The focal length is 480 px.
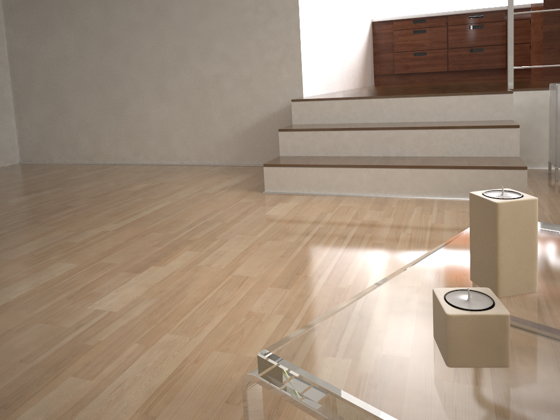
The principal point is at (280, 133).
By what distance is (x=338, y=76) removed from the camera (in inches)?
160

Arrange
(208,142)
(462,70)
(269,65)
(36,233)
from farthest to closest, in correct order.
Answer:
1. (462,70)
2. (208,142)
3. (269,65)
4. (36,233)

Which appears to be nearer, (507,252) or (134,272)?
(507,252)

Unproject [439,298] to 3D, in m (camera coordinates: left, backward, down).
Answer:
(-0.18, -0.54, 0.19)

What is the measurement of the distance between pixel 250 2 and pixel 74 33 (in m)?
1.47

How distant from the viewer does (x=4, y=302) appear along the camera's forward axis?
1322 millimetres

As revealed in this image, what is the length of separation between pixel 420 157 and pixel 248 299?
140 cm

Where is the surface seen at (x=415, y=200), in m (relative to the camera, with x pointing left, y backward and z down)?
(-0.61, -2.15, 0.30)

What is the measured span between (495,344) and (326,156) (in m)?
2.06

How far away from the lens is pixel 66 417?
2.75ft

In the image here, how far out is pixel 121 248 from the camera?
1.72 m

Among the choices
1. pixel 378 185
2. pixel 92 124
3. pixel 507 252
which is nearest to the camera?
pixel 507 252

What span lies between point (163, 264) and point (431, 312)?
109cm

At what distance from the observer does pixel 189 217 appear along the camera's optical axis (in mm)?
2073

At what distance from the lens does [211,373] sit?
3.09ft

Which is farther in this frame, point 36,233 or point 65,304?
point 36,233

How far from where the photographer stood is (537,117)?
2660mm

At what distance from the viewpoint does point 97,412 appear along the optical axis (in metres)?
0.85

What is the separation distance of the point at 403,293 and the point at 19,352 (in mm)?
875

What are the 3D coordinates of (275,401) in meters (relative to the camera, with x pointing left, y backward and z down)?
(0.01, -0.85, 0.48)

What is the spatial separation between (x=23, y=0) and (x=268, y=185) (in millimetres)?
2722

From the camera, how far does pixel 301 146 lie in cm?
262

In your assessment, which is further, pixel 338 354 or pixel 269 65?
pixel 269 65
